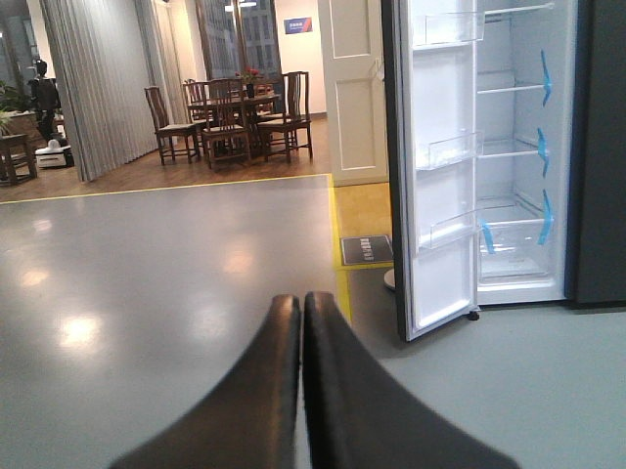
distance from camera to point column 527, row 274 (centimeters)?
Point column 527, row 274 sits about 197.6 cm away.
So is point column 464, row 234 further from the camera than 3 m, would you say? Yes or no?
No.
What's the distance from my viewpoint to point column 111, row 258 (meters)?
Looks like 3.069 m.
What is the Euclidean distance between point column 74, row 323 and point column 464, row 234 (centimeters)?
I'd say 175.6 cm.
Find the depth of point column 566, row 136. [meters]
It's about 1.762 m away.
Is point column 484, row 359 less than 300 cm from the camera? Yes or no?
Yes.
